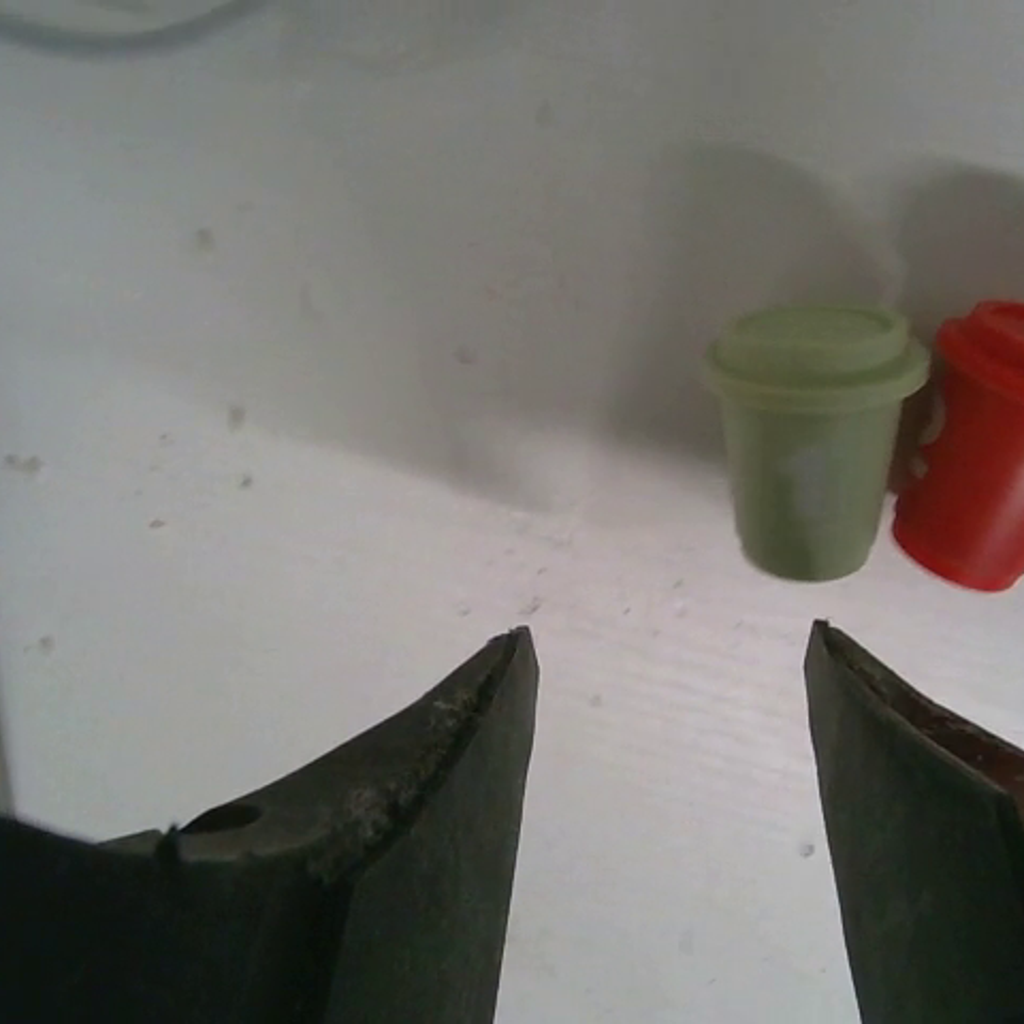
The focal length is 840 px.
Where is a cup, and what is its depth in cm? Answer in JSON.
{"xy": [813, 382], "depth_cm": 12.6}
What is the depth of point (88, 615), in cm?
19.4
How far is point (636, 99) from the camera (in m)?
0.14
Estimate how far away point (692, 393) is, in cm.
15.7
